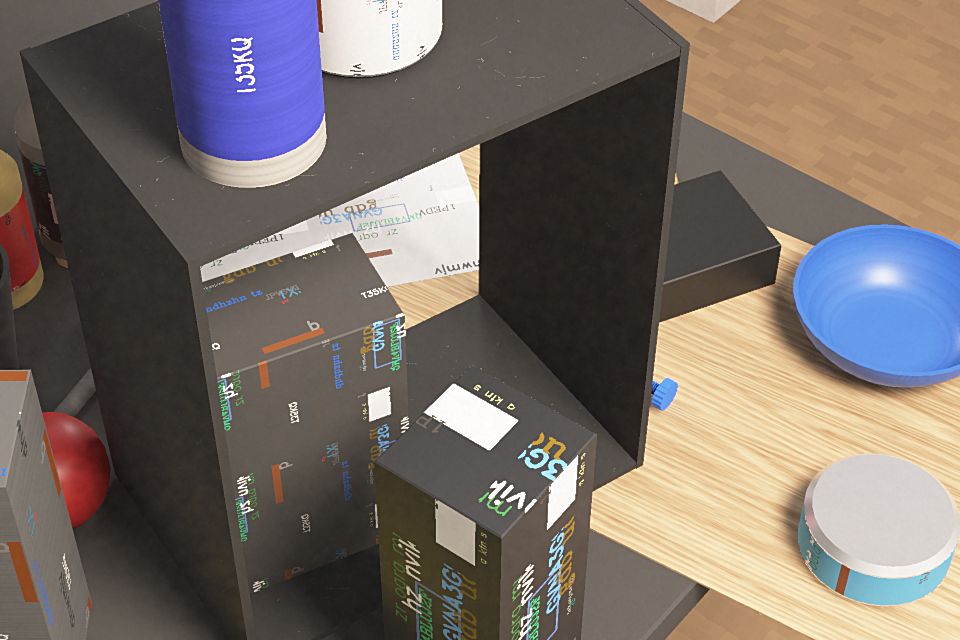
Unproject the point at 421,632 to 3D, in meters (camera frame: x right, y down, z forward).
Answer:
(-0.028, 0.152, 0.883)

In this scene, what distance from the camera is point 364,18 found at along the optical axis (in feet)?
2.587

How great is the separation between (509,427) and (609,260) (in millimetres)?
184

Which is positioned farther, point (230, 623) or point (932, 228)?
point (932, 228)

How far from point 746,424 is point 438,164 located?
0.972ft

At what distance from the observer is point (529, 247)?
1.056m

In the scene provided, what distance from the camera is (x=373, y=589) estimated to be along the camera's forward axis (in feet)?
3.254

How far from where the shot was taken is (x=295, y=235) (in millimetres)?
1190

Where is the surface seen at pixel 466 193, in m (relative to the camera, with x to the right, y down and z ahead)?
(-0.009, -0.085, 1.218)

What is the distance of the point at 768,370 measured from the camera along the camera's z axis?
111.0cm

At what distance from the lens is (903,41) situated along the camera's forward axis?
266.8cm

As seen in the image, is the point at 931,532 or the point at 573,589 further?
the point at 931,532

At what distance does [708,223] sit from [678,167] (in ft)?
0.335

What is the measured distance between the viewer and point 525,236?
3.461 feet

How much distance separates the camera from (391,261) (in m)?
1.173

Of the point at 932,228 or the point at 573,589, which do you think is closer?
the point at 573,589

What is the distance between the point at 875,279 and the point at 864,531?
0.222m

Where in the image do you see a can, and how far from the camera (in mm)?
[878, 529], 984 mm
